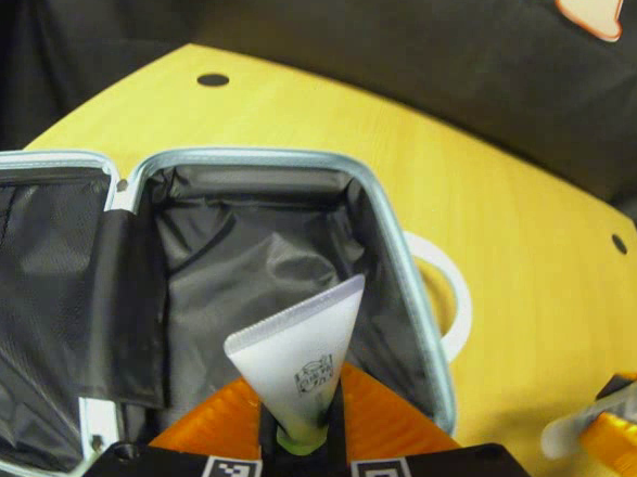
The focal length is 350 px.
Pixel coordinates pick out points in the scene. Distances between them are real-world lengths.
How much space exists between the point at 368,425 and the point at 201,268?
0.23 metres

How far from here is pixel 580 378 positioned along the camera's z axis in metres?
0.32

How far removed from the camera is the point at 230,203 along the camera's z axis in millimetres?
332

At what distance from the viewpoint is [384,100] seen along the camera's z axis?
58.9 cm

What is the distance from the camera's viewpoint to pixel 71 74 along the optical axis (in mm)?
601

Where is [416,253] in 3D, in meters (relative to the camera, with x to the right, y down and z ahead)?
(0.093, 0.016, 0.320)

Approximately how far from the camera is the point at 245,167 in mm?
316

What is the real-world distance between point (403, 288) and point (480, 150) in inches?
17.47

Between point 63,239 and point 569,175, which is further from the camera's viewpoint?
point 569,175

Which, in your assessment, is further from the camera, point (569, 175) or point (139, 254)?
point (569, 175)

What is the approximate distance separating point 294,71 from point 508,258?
1.725 ft

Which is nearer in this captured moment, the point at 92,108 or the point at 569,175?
the point at 92,108

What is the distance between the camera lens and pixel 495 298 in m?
0.37

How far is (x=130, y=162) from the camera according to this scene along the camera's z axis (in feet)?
1.19

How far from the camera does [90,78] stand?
625 millimetres

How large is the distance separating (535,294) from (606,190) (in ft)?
1.46

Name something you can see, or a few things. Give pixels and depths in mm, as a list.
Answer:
- suitcase [158,307]: 244 mm
- small white tube [302,350]: 89 mm
- yellow table [538,263]: 427 mm

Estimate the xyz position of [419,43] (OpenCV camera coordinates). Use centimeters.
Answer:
(16.4, -35.1, 45.8)
